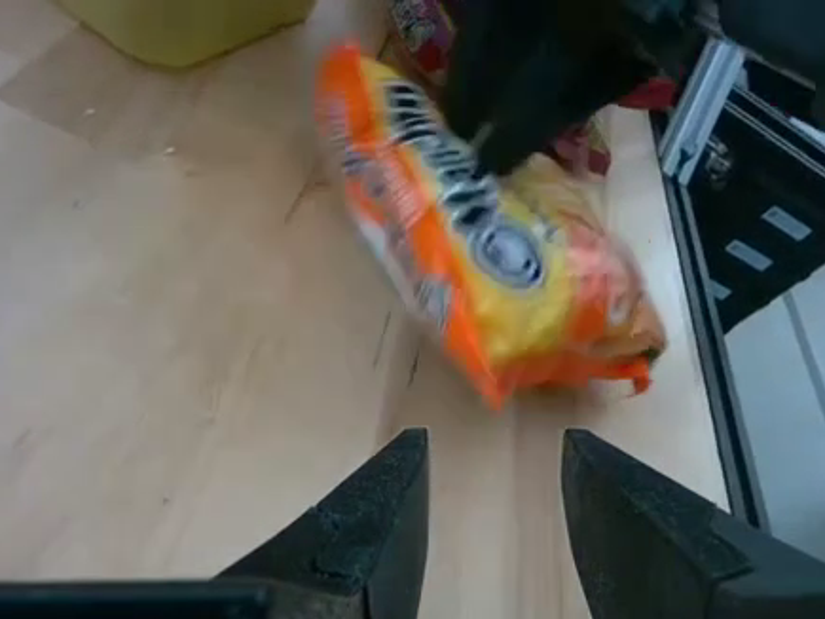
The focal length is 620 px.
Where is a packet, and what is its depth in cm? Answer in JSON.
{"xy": [514, 276], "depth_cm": 16.0}
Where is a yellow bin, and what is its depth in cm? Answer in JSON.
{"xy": [173, 31], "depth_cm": 20.8}
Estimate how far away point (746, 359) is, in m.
2.023
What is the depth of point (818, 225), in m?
0.491
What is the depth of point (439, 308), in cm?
15.7
